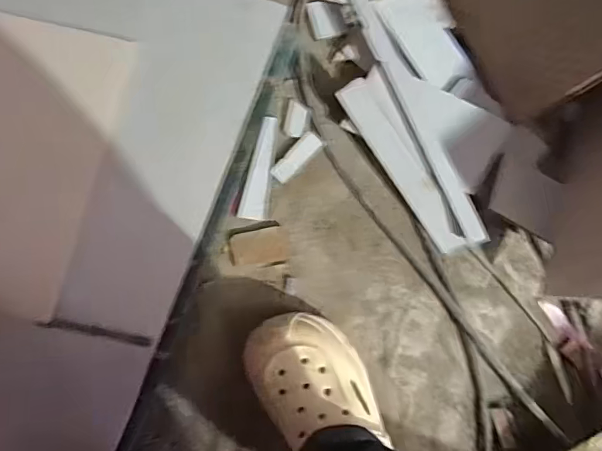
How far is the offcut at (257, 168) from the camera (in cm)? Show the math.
Edge pixels: (264, 116), (251, 220)
True size ≈ 14.1 cm
Apparent size = √((264 − 251)² + (220 − 116)²) = 105 px
Focal length ≈ 460 px
Depth = focal length × true size ÷ apparent size = 460 × 14.1 ÷ 105 = 61.8 cm
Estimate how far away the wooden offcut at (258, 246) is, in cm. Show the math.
Edge pixels: (228, 253), (288, 242)
True size ≈ 7.9 cm
Apparent size = √((288 − 228)² + (253 − 242)²) = 61 px
Depth = focal length × true size ÷ apparent size = 460 × 7.9 ÷ 61 = 59.6 cm
